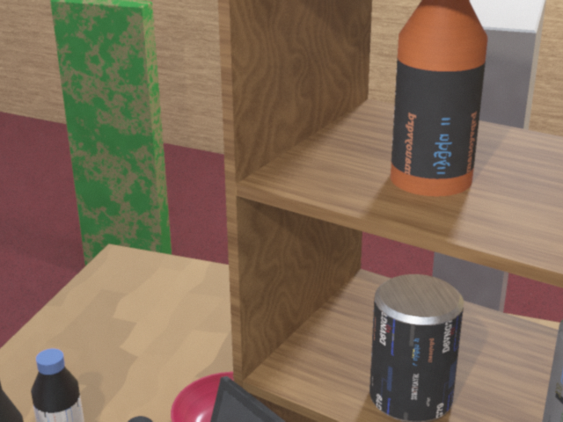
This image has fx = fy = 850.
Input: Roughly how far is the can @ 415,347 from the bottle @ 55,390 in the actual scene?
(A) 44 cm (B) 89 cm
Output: A
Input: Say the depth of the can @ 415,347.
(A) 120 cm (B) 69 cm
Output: B
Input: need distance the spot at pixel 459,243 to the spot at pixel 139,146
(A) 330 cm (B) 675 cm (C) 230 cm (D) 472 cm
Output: C
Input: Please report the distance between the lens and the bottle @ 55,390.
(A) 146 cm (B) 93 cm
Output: B
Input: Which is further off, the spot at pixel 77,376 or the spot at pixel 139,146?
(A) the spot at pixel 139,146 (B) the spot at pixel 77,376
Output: A
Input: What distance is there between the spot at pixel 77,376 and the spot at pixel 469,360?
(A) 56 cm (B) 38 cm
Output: A
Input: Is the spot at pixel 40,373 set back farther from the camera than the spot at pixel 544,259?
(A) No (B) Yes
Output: B
